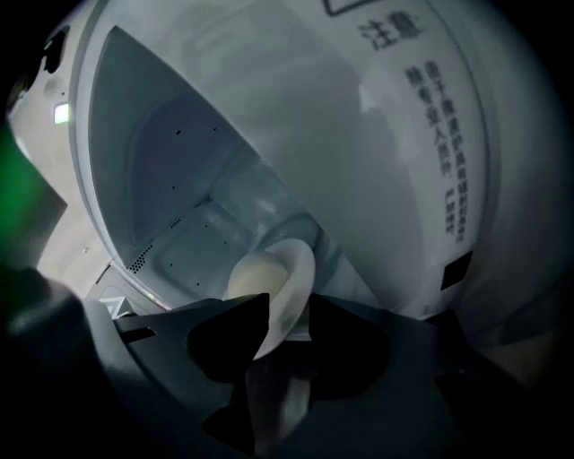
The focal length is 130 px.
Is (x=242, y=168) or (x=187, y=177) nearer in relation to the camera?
(x=187, y=177)

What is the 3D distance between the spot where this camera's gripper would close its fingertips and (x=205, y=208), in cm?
30.7

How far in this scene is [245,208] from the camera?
35.8cm

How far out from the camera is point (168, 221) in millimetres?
207

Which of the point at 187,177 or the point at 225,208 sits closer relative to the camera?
the point at 187,177

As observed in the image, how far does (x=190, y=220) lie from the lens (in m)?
0.27

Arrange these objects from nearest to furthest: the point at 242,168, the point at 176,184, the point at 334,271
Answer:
1. the point at 334,271
2. the point at 176,184
3. the point at 242,168

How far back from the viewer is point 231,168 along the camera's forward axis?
0.929 ft

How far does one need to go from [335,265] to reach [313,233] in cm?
6.6

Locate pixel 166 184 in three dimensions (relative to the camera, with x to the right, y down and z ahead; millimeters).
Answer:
(-182, -66, 154)

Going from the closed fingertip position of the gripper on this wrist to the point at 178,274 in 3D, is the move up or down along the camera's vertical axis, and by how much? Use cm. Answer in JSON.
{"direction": "down", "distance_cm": 3.2}

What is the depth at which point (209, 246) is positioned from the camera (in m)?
0.28

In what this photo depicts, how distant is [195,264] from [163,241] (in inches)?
3.03

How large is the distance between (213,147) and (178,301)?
264 millimetres

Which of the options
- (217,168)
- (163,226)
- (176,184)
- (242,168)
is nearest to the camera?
(176,184)

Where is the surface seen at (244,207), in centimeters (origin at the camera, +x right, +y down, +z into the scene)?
(-12.2, -5.7, 35.6)

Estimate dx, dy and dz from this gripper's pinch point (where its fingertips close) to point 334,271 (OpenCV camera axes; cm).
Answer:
(4.9, -1.4, 1.0)

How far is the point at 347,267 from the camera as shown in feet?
0.36

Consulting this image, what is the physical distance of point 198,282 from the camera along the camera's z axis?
8.80 inches

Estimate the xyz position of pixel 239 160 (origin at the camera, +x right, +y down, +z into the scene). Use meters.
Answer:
(-0.109, -0.150, 0.272)

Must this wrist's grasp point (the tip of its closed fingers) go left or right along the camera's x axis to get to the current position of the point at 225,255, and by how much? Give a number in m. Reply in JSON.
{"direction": "left", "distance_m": 0.146}

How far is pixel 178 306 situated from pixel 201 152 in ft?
0.83

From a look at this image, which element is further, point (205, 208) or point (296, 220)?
point (205, 208)

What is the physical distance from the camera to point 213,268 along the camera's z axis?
26.4 centimetres

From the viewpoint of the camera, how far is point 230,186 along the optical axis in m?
0.32

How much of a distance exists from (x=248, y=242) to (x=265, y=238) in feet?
0.28

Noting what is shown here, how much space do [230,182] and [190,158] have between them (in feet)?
0.49
